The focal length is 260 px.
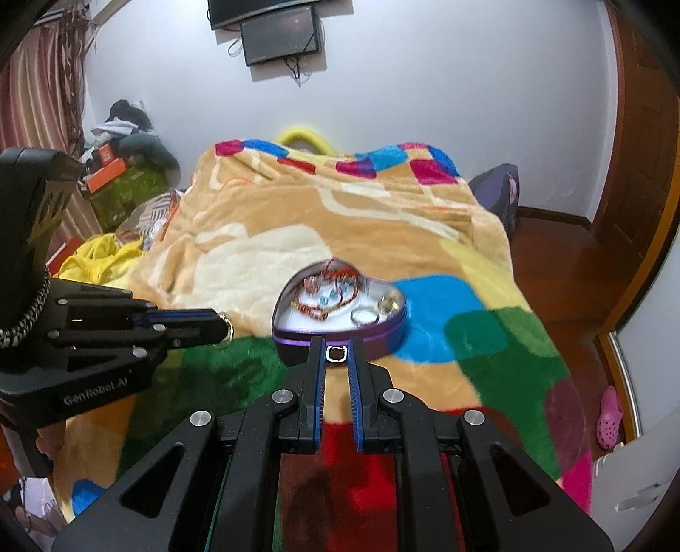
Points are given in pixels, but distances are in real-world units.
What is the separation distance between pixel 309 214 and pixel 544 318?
3.472 feet

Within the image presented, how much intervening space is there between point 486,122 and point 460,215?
3.733ft

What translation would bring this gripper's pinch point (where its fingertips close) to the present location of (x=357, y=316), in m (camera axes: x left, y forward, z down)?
(-0.019, 0.069, -0.010)

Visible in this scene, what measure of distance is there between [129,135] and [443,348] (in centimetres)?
191.0

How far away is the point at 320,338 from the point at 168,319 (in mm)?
90

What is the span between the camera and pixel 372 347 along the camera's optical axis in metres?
0.175

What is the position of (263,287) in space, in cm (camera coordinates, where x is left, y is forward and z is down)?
(7.0, 26.6, 0.7)

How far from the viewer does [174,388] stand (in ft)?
0.561

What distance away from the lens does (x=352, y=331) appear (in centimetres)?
16.8

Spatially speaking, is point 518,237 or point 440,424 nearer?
point 440,424

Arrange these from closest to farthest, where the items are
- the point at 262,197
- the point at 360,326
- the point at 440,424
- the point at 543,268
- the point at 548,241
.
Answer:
1. the point at 440,424
2. the point at 360,326
3. the point at 262,197
4. the point at 543,268
5. the point at 548,241

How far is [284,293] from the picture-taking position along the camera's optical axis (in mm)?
206

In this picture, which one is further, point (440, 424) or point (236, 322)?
point (236, 322)

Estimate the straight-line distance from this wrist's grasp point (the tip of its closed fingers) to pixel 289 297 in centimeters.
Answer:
9.1

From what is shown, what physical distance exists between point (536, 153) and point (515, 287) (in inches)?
58.95

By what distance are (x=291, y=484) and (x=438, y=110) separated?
1.497 m

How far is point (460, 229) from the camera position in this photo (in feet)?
1.360

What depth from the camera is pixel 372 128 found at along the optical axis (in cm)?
121.1

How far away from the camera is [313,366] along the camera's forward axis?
9.9 centimetres

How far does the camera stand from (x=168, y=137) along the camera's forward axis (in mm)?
1328

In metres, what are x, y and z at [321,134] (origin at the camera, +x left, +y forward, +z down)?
(0.055, 1.274, -0.798)

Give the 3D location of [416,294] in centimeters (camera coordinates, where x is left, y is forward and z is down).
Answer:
(-7.8, 23.3, 1.3)

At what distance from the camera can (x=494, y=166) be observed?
120.1 cm

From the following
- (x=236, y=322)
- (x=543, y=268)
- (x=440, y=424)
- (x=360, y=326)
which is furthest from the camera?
(x=543, y=268)

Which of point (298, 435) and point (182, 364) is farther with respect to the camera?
point (182, 364)

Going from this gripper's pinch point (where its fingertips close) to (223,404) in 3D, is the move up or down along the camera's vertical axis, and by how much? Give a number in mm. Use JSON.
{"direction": "down", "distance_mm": 53}

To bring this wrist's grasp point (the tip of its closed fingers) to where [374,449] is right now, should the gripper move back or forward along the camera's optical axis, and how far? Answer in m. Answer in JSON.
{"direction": "back", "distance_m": 0.064}
